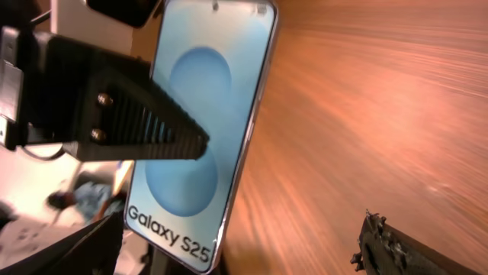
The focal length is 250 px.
**Question:** Before approaching the phone @ (217, 33), how far must I move horizontally and vertically to be lined up?
(A) 1.2 cm left, 6.7 cm down (B) 1.2 cm left, 6.7 cm up
**Answer:** B

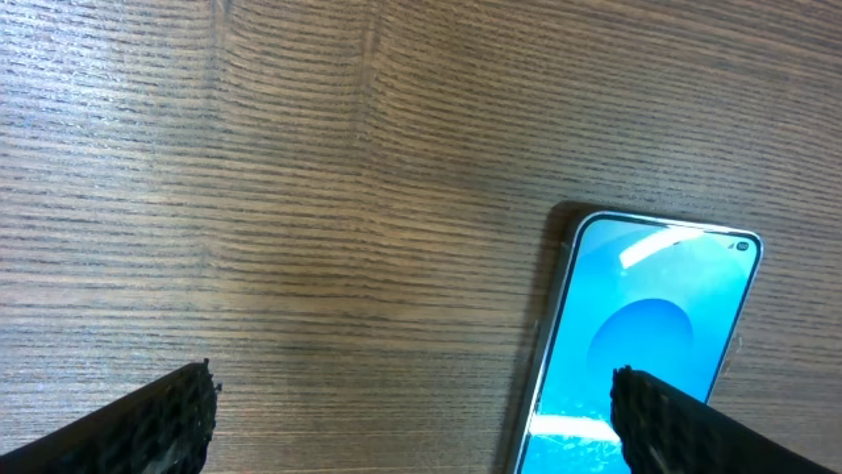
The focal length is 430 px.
**Question:** Before approaching the phone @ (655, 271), how far must I move horizontally and vertically to be lined up?
(A) 7.6 cm right, 0.2 cm up (B) 7.6 cm left, 0.2 cm up
**Answer:** A

